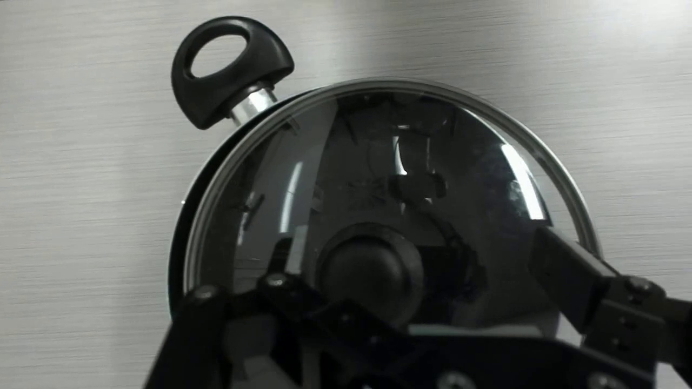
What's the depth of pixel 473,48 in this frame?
0.367 m.
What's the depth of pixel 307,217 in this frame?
0.252 m.
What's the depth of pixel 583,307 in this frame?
0.128 m.
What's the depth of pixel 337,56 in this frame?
0.376 m.
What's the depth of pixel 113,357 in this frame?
0.363 m.
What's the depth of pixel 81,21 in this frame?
0.402 m.
